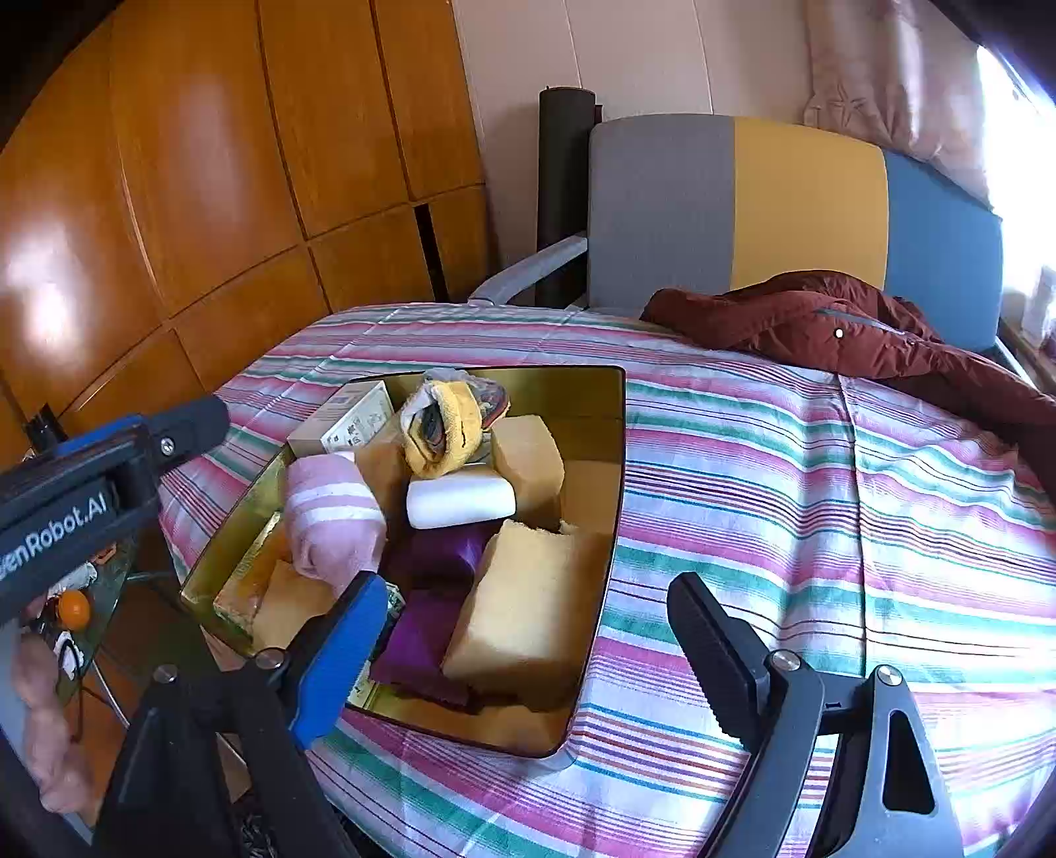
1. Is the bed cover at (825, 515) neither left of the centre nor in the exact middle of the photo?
yes
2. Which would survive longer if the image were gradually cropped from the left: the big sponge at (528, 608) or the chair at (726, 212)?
the chair
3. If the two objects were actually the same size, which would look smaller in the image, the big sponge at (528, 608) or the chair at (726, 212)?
the chair
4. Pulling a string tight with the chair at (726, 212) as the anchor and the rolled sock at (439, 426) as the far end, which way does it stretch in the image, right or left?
left
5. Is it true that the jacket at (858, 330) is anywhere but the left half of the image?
yes
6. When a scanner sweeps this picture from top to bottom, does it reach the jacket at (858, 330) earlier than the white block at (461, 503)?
yes
